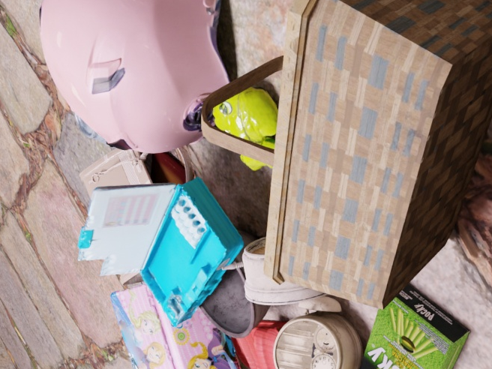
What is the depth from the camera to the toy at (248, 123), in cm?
70.0
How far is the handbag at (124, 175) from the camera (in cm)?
92.3
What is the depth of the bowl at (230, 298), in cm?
83.3
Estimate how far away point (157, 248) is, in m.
0.757
